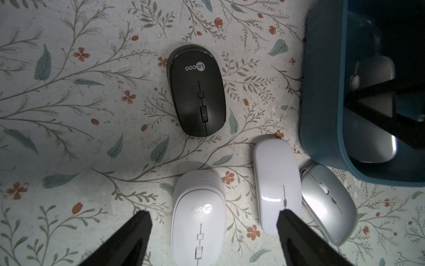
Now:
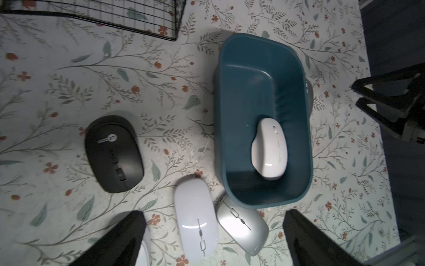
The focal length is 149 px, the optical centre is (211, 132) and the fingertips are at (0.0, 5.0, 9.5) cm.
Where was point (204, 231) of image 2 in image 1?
[289, 201]
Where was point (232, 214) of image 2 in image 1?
[320, 190]
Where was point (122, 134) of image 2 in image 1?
[210, 65]
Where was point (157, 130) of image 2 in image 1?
[238, 74]
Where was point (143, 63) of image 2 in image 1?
out of view
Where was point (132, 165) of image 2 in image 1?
[216, 105]
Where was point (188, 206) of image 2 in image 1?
[272, 168]
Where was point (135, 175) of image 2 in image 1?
[218, 119]
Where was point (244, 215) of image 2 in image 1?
[335, 193]
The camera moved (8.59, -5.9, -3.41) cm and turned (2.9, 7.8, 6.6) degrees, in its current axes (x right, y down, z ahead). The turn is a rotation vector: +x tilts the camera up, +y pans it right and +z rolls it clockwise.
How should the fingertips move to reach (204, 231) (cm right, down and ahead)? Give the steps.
Same point in image 1: (289, 201)
Lens distortion: small
Without the rotation = (289, 201) rotated by (-2.9, -7.8, -6.6) degrees = (274, 198)
Shift in x = 274 - 204 = 70 px
Pixels from centre = 274 - 211 = 63 px
Depth = (focal length * move right - pixels from centre * move ahead) / shift = (149 * 8.59 - 63 * (-3.41)) / 70 = (1279.91 - (-214.83)) / 70 = 1494.74 / 70 = 21.4 cm
Right of the camera ≈ -0.9 cm
Down from the camera ≈ 13.3 cm
Offset = (right, down, depth) - fingertips = (-0.9, 13.3, 21.4) - (0.0, 5.0, 9.5) = (-0.9, 8.3, 11.9) cm
Is that point where the fingertips would close? no
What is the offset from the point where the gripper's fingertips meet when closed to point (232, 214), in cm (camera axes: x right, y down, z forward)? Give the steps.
Same point in image 1: (320, 190)
Lens distortion: small
Without the rotation = (320, 190) rotated by (-2.9, -7.8, -6.6) degrees = (299, 182)
Shift in x = 299 - 232 = 67 px
Pixels from centre = 299 - 211 = 88 px
Depth = (focal length * move right - pixels from centre * move ahead) / shift = (149 * 8.59 - 88 * (-3.41)) / 67 = (1279.91 - (-300.08)) / 67 = 1579.99 / 67 = 23.6 cm
Right of the camera ≈ 3.3 cm
Down from the camera ≈ 12.2 cm
Offset = (right, down, depth) - fingertips = (3.3, 12.2, 23.6) - (0.0, 5.0, 9.5) = (3.3, 7.2, 14.1) cm
Is that point where the fingertips would close? no
